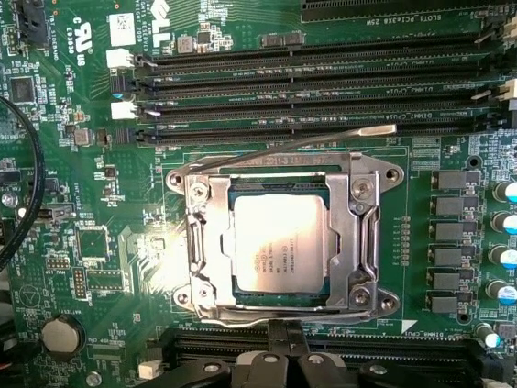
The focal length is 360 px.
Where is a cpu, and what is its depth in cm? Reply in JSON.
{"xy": [278, 242], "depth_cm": 15.3}
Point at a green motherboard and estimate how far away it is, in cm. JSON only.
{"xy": [84, 249], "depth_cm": 17.7}
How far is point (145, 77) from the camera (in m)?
0.151
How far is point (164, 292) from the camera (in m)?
0.174
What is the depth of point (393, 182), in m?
0.149
